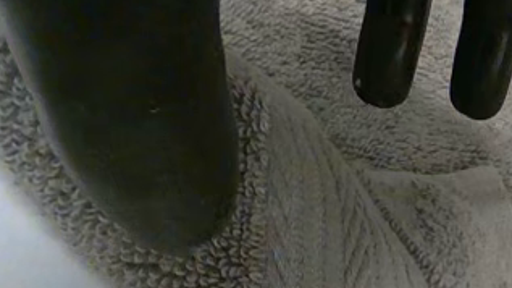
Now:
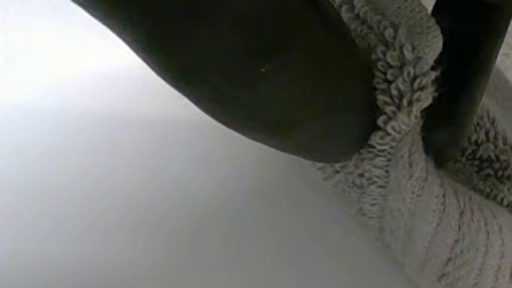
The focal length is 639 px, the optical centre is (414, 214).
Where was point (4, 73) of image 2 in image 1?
out of view
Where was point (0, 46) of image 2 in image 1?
out of view
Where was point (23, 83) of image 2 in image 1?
out of view
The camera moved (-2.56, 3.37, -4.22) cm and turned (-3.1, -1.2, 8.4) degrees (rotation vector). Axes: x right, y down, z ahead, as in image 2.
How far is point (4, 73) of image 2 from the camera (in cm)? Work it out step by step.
Same point in image 1: out of view, so can't triangulate
Depth by eye ≈ 15.2 cm
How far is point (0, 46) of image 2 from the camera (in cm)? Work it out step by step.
Same point in image 1: out of view, so can't triangulate
Depth by eye ≈ 15.5 cm
